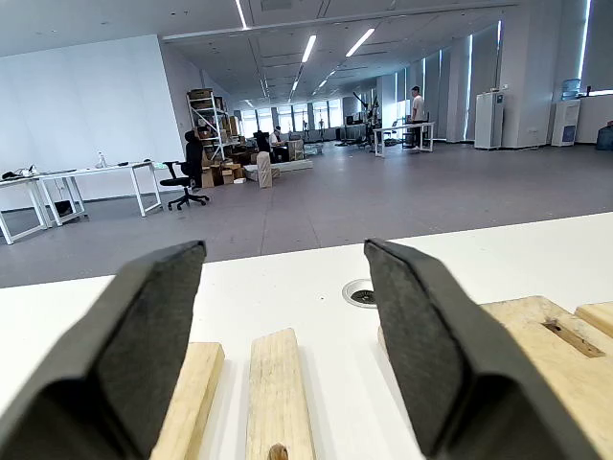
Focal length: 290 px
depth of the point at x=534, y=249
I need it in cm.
41.8 cm
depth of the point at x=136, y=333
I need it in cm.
6.1 cm
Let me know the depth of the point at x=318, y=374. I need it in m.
0.231 m
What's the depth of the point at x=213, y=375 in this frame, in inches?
8.9 in
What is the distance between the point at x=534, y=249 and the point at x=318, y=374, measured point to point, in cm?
38.3 cm
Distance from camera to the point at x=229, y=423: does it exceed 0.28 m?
Nope
